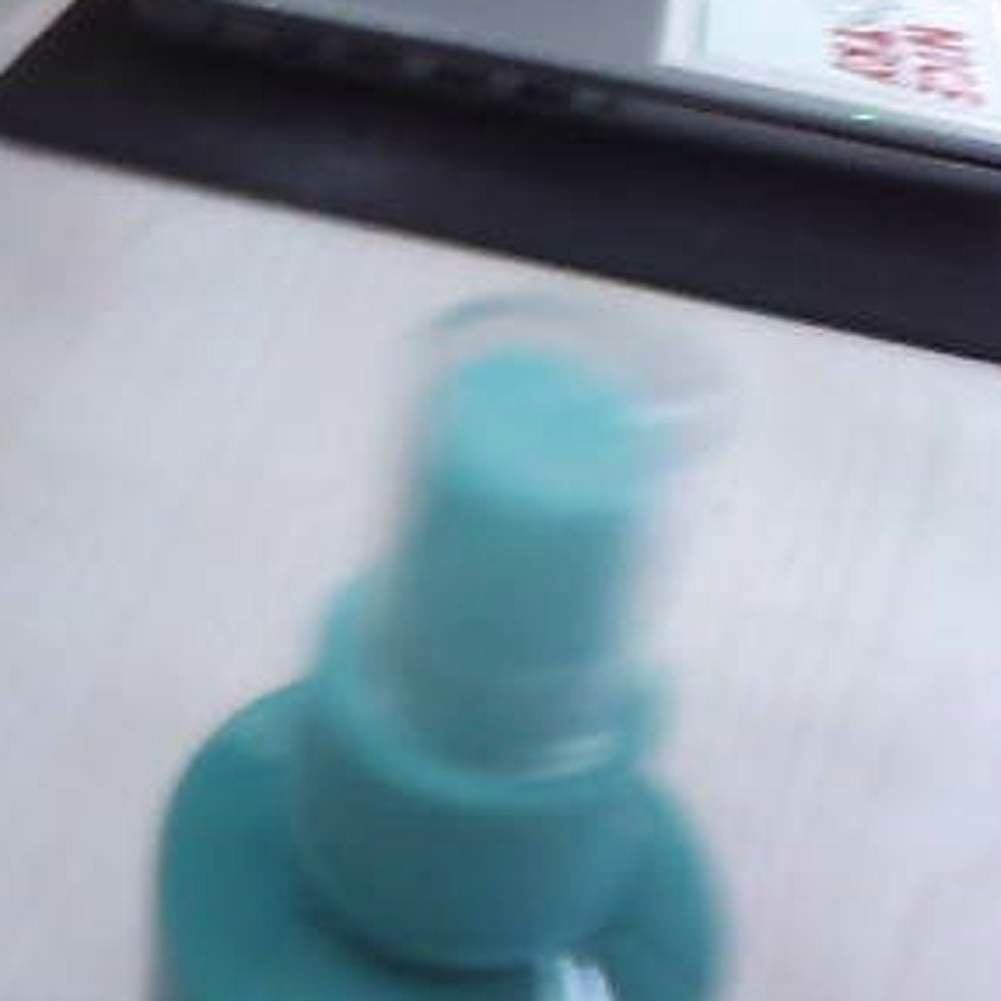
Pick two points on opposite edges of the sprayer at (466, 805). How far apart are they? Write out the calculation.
True size ≈ 4.3 cm
Edge pixels: (176, 782), (692, 824)
Size in the image = √((692 − 176)² + (824 − 782)²) = 518 px
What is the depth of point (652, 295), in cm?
34.2
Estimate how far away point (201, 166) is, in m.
0.36
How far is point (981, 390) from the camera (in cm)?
32.8
